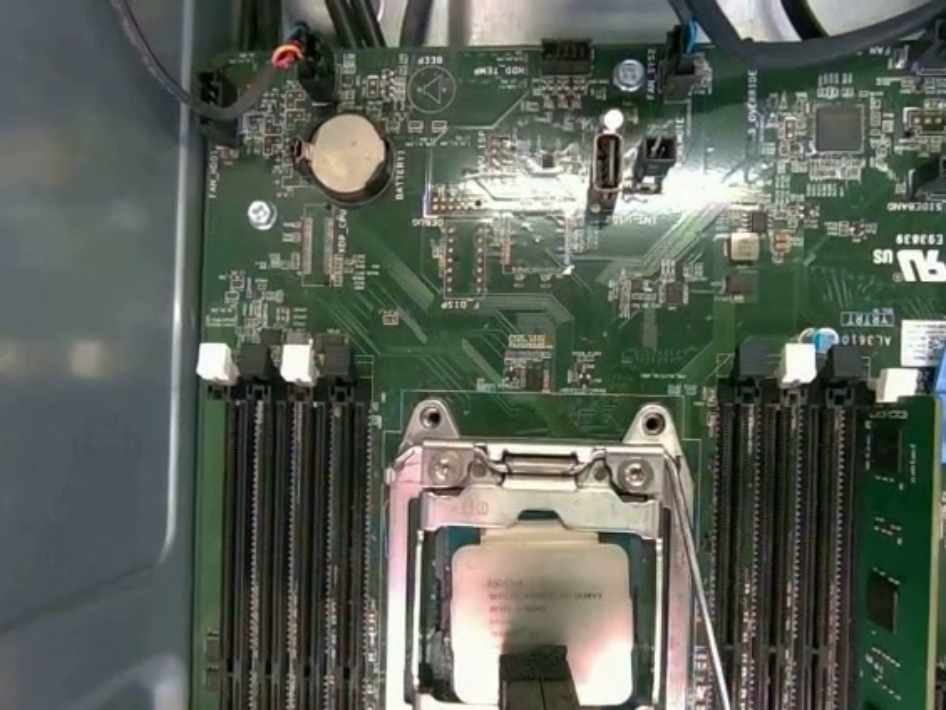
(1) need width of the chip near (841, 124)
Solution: 1.1 cm
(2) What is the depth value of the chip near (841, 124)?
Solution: 16.3 cm
